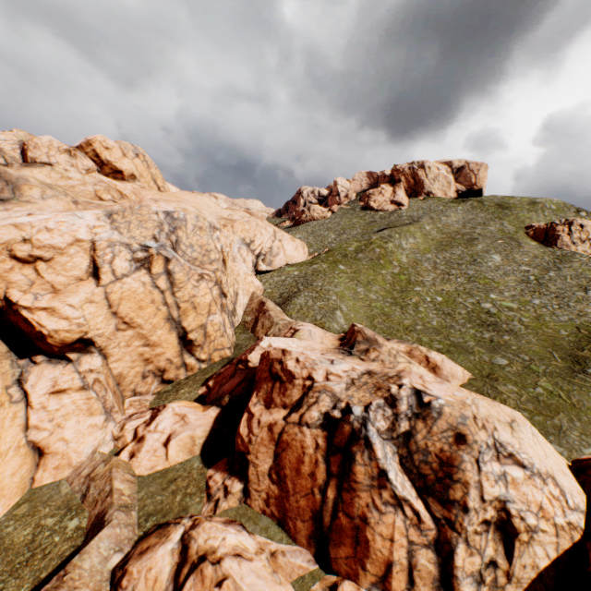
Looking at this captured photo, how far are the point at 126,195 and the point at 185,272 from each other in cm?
1986

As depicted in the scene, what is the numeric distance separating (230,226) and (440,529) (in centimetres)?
3963

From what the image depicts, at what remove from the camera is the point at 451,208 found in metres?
76.0

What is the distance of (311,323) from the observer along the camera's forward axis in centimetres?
3350

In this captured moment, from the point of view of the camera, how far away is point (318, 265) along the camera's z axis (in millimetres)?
46312

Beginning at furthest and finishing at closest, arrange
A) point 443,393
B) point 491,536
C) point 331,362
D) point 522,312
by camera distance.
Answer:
1. point 522,312
2. point 331,362
3. point 443,393
4. point 491,536

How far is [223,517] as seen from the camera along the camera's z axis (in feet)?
48.3

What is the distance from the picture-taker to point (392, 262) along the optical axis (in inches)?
1937

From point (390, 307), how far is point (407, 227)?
27.9 metres

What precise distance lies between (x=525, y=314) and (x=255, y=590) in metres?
39.6

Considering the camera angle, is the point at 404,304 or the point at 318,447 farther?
the point at 404,304

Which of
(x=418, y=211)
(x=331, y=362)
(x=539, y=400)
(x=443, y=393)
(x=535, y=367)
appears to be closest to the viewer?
(x=443, y=393)

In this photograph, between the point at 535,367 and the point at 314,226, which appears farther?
the point at 314,226

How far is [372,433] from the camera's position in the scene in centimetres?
1398

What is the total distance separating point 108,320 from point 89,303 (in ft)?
5.69

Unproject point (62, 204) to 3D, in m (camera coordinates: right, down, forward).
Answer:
(-21.14, -8.25, 26.80)

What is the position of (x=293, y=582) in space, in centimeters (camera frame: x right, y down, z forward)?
(-10, 1193, 1230)

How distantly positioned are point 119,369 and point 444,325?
34.0 metres

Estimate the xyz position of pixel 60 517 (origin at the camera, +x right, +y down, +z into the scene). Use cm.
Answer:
(-1195, 1129, 1502)

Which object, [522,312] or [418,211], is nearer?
[522,312]

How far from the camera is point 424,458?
13555 millimetres

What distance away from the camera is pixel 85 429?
1867 centimetres

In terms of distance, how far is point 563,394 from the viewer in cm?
2288
